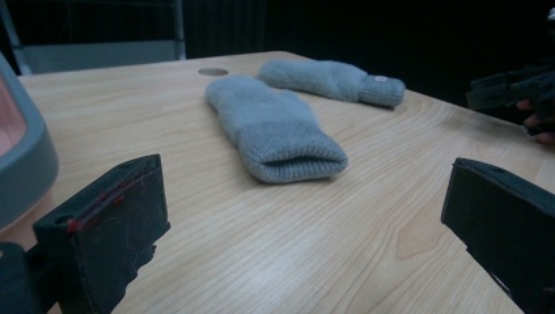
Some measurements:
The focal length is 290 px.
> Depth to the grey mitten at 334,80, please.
~0.414 metres
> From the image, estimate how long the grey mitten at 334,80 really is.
~0.210 metres
